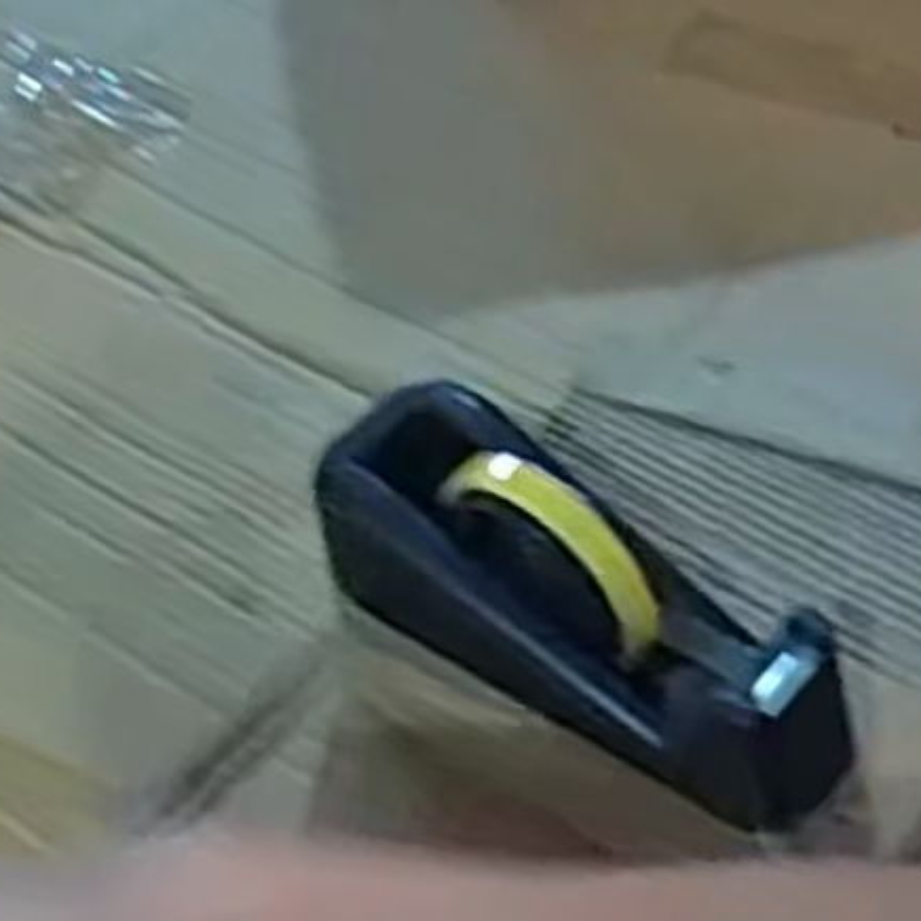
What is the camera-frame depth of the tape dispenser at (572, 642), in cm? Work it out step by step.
Opposite edges: (327, 446), (843, 779)
Physical size across the view: about 19.5 cm
Size in pixels = sqrt((843 - 327)^2 + (779 - 446)^2) = 614 px
Focal length: about 1650 px
Depth = focal length * physical size / size in pixels = 1650 * 19.5 / 614 = 52.4 cm
